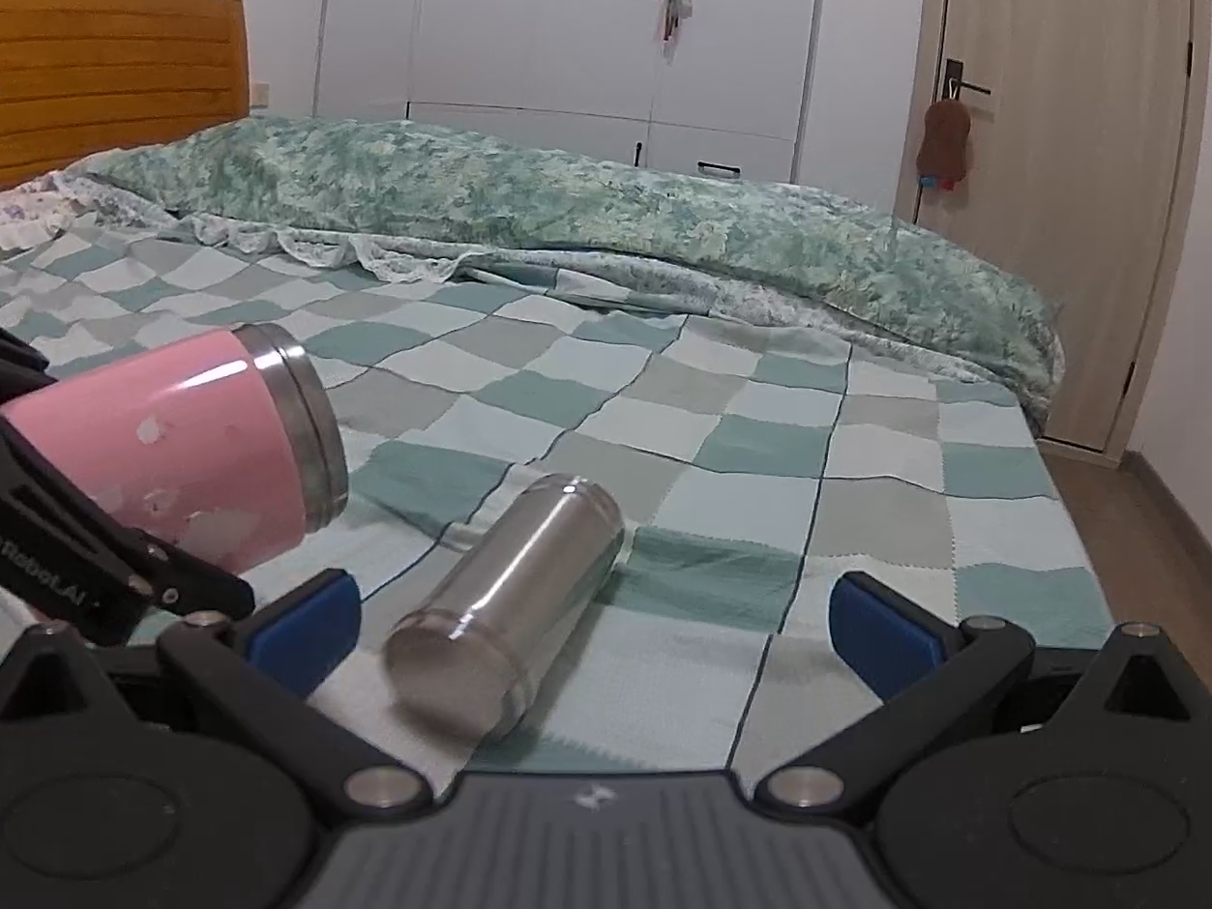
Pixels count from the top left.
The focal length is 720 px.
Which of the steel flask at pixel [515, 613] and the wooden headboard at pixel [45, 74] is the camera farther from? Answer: The wooden headboard
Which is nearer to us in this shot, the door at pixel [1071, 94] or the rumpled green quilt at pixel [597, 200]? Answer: The rumpled green quilt
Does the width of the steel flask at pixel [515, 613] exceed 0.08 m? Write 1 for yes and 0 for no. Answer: 0
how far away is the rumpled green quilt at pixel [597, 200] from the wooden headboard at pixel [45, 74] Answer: Around 149.4 cm
